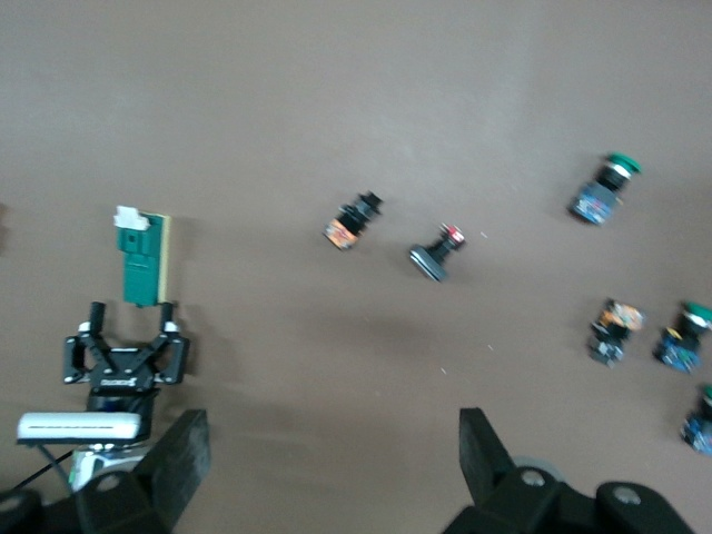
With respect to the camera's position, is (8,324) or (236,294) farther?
(8,324)

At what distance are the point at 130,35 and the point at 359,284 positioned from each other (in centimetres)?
42.5

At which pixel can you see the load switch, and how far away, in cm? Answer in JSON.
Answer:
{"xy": [141, 256], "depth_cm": 54.8}

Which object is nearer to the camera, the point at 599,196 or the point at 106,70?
the point at 599,196

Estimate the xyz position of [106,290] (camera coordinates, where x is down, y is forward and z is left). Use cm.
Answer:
(3.1, 59.8, 35.4)

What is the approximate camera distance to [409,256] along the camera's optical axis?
1.786ft

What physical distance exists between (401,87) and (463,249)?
8.27 inches

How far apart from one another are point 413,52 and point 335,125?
0.123 m

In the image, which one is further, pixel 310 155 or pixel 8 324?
pixel 8 324

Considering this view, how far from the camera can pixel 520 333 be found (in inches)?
21.51

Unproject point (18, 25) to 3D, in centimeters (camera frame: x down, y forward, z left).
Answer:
(-31.1, 54.7, 43.4)

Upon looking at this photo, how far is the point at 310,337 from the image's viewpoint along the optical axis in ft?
1.898

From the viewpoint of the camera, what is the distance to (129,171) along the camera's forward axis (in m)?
0.565

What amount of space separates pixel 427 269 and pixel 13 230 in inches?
22.61

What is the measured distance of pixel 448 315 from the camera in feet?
1.813

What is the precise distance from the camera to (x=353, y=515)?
2.032 ft

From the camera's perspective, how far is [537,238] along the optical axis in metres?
0.524

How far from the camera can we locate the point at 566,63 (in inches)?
19.20
